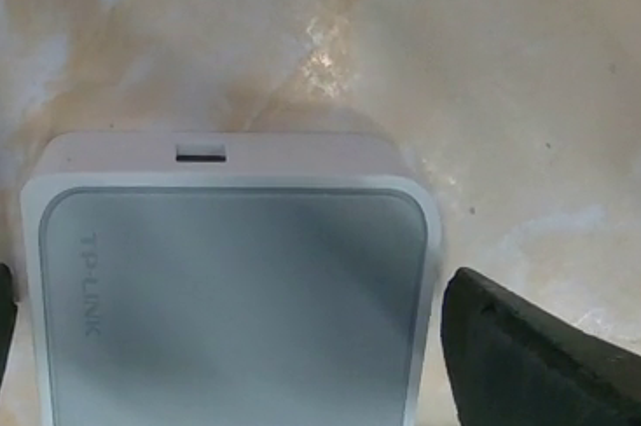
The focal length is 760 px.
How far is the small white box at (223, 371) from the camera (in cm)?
13.4
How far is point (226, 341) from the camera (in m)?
0.129
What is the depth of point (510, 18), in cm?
13.4
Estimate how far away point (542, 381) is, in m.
0.100
